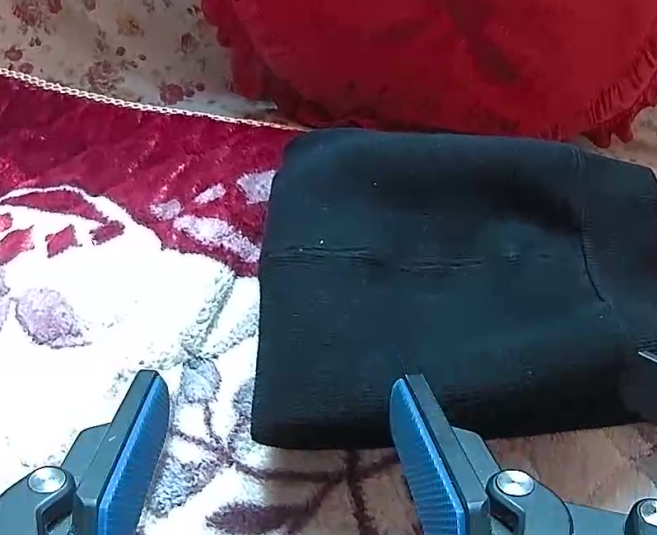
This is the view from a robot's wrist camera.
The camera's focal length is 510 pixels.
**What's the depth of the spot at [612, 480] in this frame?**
Approximately 190 millimeters

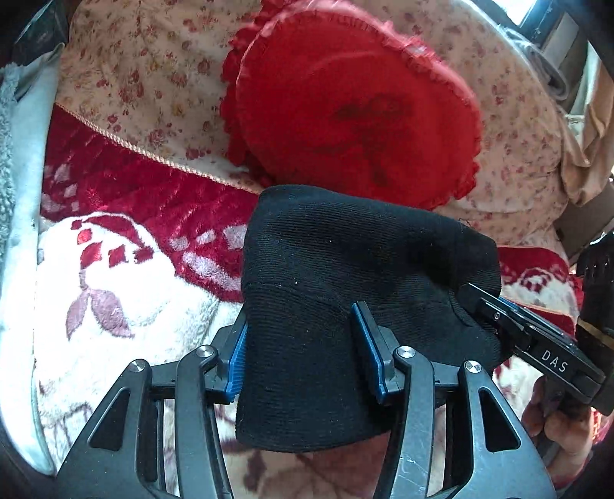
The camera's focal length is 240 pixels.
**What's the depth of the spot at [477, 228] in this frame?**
Approximately 458 millimeters

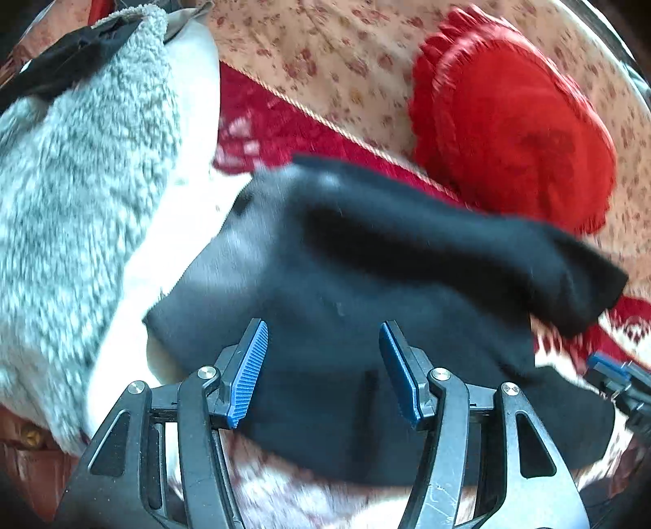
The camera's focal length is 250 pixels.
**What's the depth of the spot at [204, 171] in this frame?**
Approximately 187 millimeters

